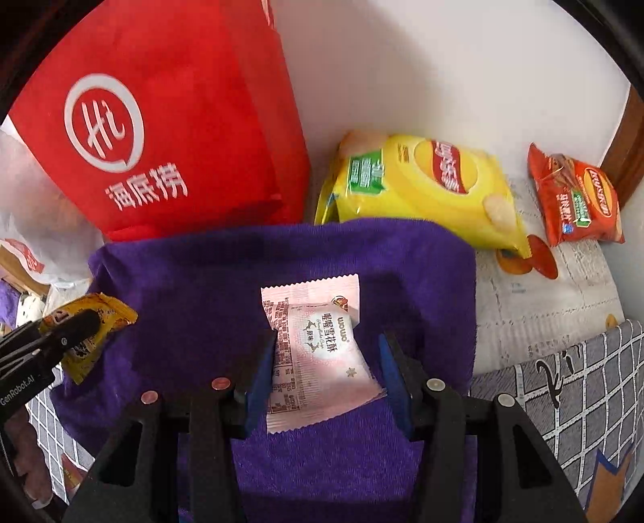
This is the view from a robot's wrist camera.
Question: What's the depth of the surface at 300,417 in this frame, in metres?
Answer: Roughly 0.096 m.

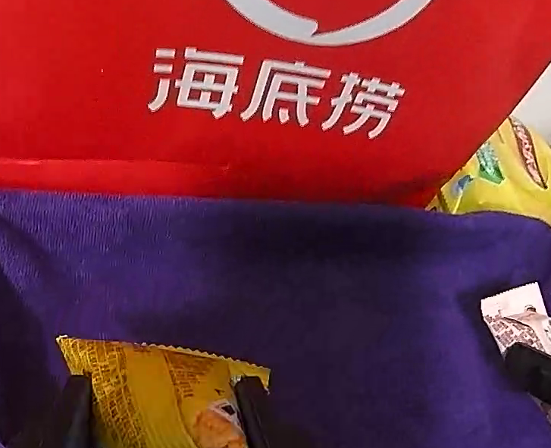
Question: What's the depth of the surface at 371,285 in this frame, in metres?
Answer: Roughly 0.231 m.

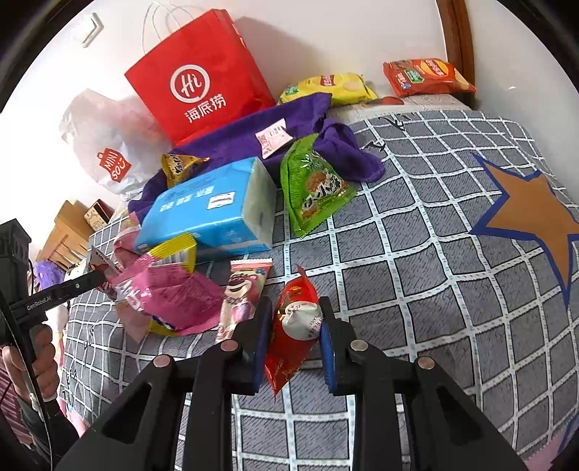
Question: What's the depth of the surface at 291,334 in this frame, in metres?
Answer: Roughly 0.095 m.

